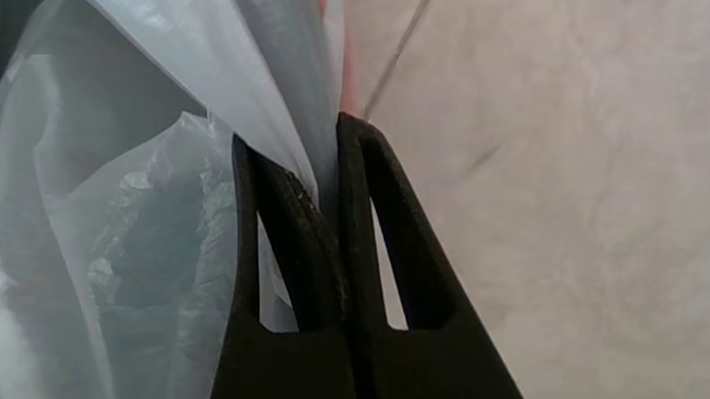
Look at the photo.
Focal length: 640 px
### Is the gap between the camera and pixel (x=374, y=53) smaller than 30 inches? (yes/no)
Yes.

### Report the depth value at pixel (x=644, y=303).
Approximately 15.8 inches.

### Please report the distance between the lens and pixel (x=648, y=257).
It's 15.5 inches away.

